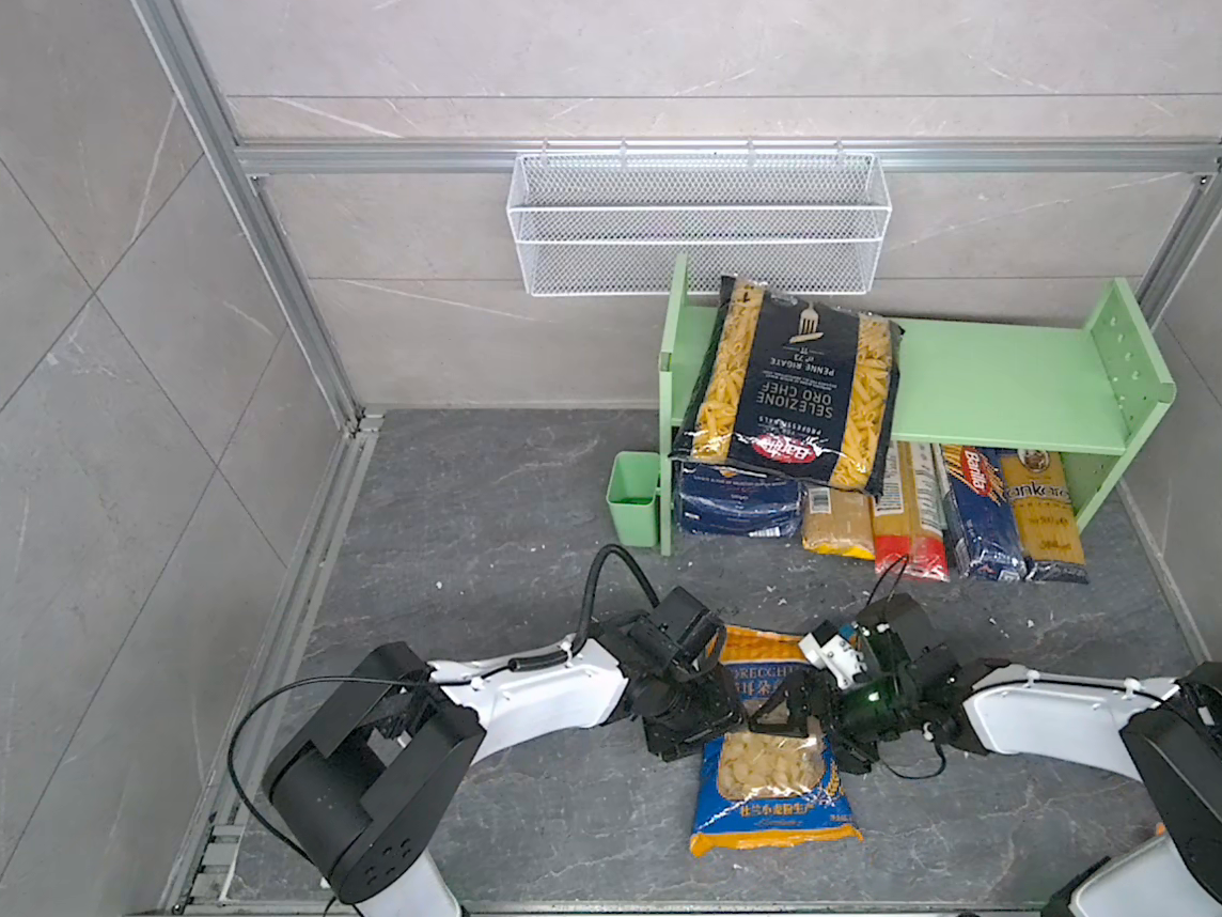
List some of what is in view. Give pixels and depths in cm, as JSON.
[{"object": "white wire mesh basket", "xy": [596, 239], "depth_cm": 89.7}, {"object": "small green cup", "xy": [632, 485], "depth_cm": 108.9}]
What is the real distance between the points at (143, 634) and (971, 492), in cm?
91.3
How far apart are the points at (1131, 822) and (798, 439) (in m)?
0.55
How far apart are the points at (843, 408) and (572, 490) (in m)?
0.48
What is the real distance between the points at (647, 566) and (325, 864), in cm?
62.5
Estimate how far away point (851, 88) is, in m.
0.88
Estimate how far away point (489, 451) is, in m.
1.18
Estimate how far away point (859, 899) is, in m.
0.80
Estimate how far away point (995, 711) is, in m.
0.64
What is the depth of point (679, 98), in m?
0.90
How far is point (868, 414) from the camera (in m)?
0.80
